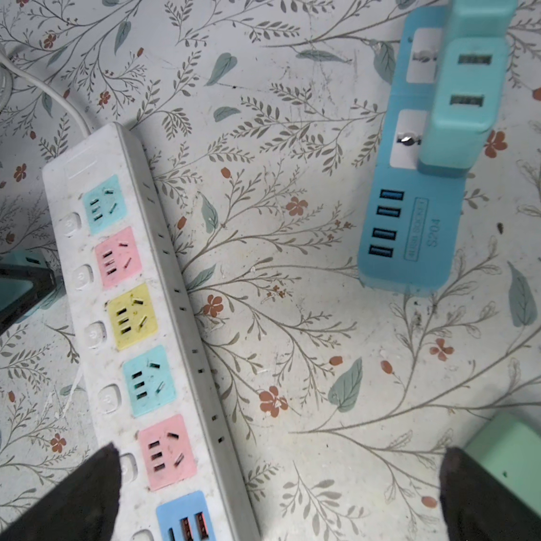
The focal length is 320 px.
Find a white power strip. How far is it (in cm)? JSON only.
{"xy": [187, 528], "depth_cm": 19.0}
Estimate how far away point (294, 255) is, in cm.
22.5
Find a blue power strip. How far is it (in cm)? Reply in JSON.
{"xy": [414, 202], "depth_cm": 17.9}
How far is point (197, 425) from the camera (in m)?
0.194
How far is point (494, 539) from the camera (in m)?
0.073
